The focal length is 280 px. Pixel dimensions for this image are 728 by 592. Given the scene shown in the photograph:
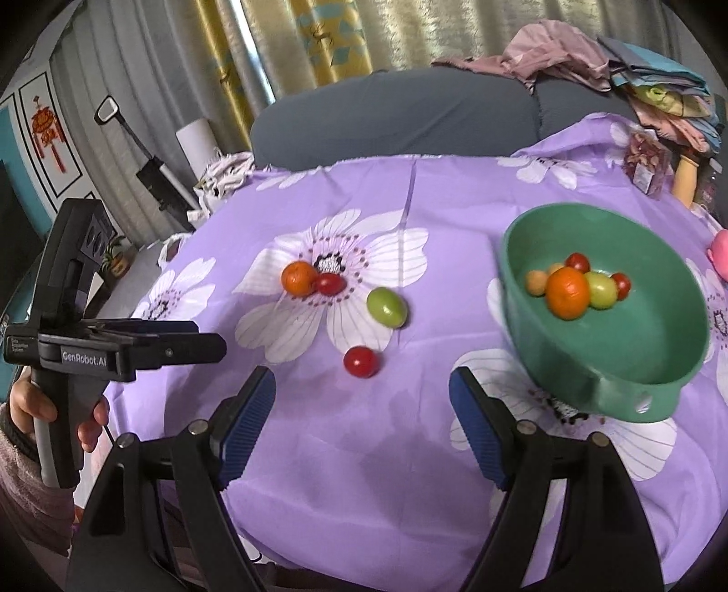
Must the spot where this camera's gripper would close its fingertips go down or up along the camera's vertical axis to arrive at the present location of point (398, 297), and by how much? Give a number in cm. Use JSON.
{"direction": "up", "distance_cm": 3.7}

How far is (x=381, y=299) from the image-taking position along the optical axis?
0.819ft

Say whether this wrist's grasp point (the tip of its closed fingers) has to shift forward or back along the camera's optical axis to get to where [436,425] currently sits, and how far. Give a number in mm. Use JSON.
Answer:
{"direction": "forward", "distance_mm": 46}

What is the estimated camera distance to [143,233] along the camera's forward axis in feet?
5.485

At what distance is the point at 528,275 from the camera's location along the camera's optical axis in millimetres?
234

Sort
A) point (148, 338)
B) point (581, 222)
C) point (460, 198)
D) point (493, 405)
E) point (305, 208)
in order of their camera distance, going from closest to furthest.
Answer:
point (493, 405) → point (148, 338) → point (581, 222) → point (460, 198) → point (305, 208)

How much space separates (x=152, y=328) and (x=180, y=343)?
0.313 ft

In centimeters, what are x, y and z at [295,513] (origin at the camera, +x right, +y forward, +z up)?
(-4.4, 13.3, -13.5)

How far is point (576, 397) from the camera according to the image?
133 mm

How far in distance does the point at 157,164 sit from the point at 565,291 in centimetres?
158.0

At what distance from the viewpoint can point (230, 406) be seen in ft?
0.266

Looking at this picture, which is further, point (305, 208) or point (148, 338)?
point (305, 208)

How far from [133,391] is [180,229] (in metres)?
1.797

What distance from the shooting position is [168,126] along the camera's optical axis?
3.284 ft

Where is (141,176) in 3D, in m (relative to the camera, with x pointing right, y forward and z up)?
(-1.104, 0.946, 0.598)

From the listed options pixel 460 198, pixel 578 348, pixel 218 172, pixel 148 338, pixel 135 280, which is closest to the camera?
pixel 148 338

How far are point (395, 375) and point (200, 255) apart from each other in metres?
0.434

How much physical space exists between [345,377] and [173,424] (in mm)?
173

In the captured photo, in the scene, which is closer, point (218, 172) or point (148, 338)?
point (148, 338)

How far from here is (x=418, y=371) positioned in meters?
0.212

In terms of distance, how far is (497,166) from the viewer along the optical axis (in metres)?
0.436

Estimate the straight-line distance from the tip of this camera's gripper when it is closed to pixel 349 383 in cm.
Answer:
10.5

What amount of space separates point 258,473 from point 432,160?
56.7 centimetres

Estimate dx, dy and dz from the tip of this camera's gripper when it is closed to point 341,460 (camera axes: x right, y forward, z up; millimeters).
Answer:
(-18, 39, -75)

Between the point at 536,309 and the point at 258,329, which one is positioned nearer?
the point at 536,309

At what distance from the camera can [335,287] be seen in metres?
0.301

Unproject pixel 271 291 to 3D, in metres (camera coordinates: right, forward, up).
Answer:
(-0.112, 0.320, 0.008)
